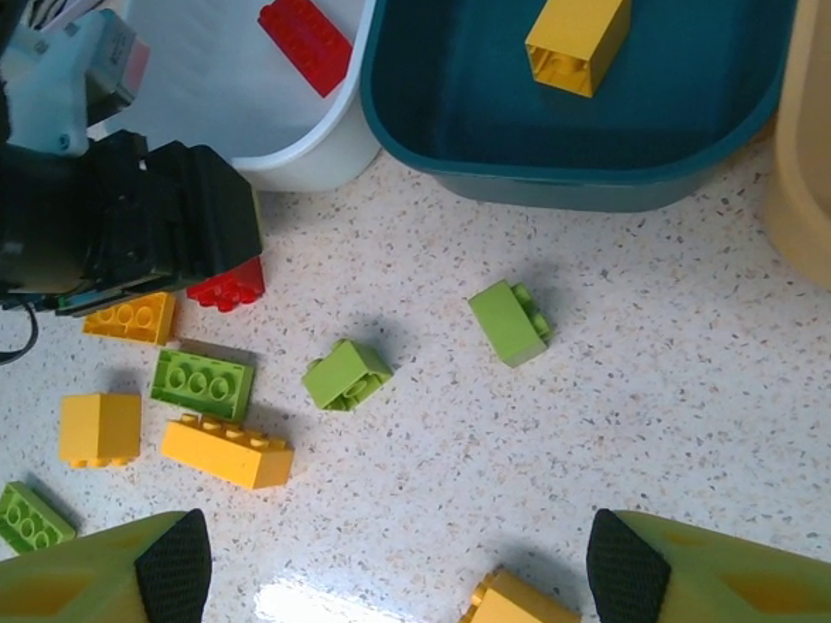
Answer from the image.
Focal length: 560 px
### With a horizontal ruler's zero at the left edge of the photo, which has the smaller reading, the green brick @ [200, 384] or the green lego @ [351, 373]?
(A) the green lego
(B) the green brick
(B) the green brick

### For someone looking through this camera's viewfinder, is the yellow brick @ [232, 453] on their left or right?
(A) left
(B) right
(A) left

### Which way could the green lego @ [351, 373] slide in the image and risk hitting the green brick @ [200, 384], right or left?
(A) right
(B) left
(B) left

### Which way should the camera pan to push the yellow brick @ [232, 453] out of the frame as quickly as possible: left or right?
(A) left
(B) right
(B) right

